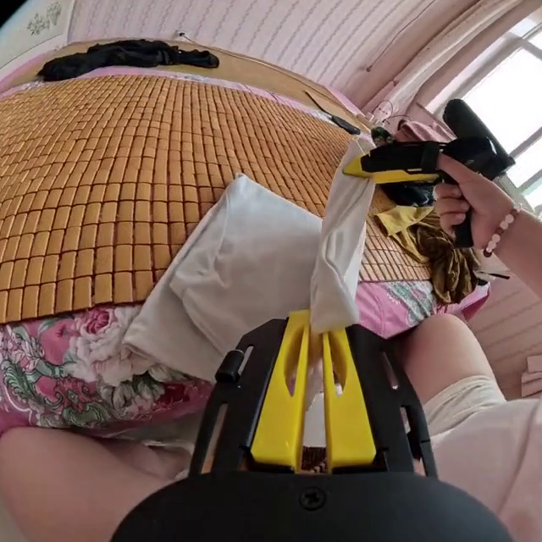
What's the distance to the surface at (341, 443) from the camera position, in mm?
54
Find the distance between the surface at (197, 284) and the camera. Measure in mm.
286
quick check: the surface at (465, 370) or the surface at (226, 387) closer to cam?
surface at (226, 387)
